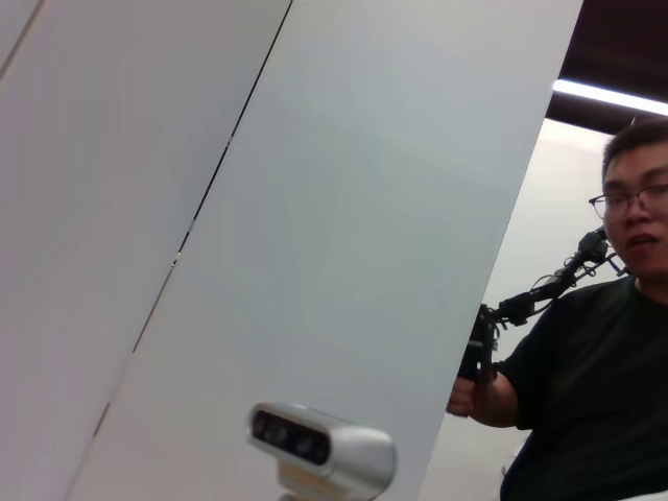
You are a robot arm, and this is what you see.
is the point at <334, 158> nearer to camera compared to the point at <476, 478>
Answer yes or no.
yes
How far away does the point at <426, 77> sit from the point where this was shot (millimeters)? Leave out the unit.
890
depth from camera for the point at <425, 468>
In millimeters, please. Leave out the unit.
752
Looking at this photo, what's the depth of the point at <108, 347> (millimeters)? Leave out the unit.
763
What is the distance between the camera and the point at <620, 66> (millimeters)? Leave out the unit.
3928
